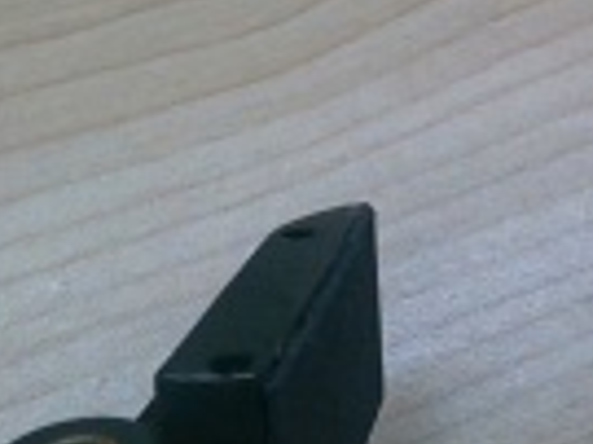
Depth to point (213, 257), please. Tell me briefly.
About 129 mm.

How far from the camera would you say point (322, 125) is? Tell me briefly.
Point (322, 125) sits about 136 mm away.

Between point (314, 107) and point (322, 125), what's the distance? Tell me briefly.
I'd say 3 mm.

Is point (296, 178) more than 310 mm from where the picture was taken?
Nope

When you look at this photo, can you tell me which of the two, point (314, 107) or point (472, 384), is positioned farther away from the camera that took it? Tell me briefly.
Point (314, 107) is further.

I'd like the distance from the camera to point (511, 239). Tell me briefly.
About 122 mm.

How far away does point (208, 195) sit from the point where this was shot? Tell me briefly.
Depth: 134 mm.

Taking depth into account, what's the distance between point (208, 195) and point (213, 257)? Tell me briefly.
I'd say 9 mm.

